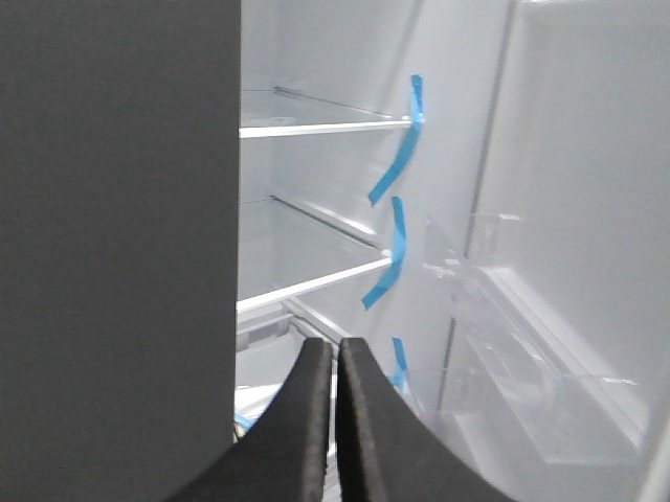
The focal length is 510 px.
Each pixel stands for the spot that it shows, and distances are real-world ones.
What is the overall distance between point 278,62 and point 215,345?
2.009ft

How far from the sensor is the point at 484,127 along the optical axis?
572 mm

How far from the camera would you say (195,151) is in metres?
0.324

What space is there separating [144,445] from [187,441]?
0.037 metres

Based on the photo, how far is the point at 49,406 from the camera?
1.066ft

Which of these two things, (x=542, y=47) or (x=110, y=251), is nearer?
(x=110, y=251)

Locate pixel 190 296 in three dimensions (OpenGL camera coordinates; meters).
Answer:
(-0.104, -0.049, -0.367)

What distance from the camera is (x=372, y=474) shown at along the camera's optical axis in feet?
0.221

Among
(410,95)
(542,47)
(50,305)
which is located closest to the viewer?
(50,305)

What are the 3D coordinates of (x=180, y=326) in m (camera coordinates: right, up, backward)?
(-0.111, -0.071, -0.370)

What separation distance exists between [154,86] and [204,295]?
153mm

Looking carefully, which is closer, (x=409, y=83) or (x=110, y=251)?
(x=110, y=251)

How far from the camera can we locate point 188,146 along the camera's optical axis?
320 millimetres

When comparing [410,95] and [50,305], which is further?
[410,95]

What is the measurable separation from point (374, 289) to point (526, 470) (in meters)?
0.335

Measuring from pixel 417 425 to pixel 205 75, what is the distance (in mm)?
269

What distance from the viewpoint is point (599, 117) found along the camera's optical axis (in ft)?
1.328

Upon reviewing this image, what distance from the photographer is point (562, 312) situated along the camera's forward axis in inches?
17.11

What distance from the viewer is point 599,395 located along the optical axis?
0.344 m

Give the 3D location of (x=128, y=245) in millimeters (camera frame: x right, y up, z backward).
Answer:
(-130, -11, -322)

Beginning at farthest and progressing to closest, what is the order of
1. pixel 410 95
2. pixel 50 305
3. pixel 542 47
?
pixel 410 95
pixel 542 47
pixel 50 305

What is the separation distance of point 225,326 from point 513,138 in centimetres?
32.7

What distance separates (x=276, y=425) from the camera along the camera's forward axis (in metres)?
0.079
